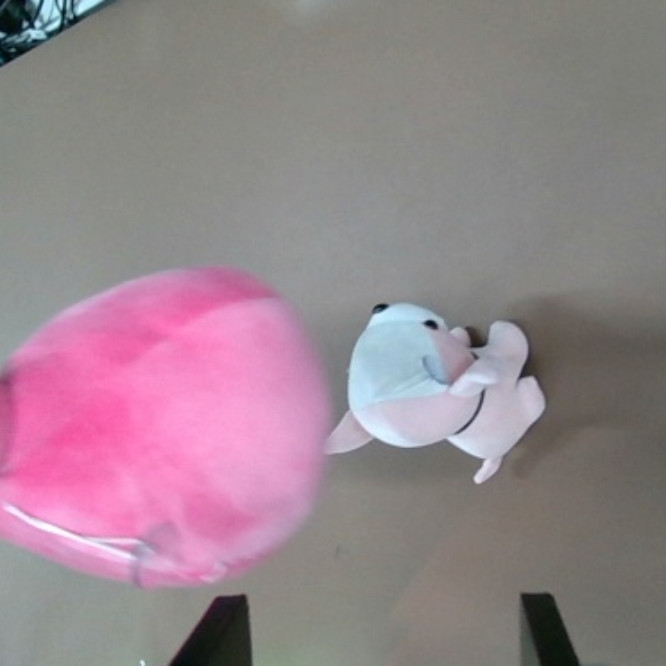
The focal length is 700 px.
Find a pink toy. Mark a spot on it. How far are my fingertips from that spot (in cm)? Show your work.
Where the fingertips would meet: at (383, 622), depth ~ 16.4 cm
Pink toy: at (135, 491), depth ~ 32.0 cm
Ahead = object depth - fingertip depth = 32.0 - 16.4 = 15.6 cm
Right of the fingertips ~ -12.5 cm
Down from the fingertips ~ -0.3 cm
Distance = sqrt(ahead**2 + right**2 + down**2) = sqrt(15.6**2 + (-12.5)**2 + (-0.3)**2) = 20.0 cm
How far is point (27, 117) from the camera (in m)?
0.999
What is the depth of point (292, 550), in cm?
86.7
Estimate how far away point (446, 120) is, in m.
0.629
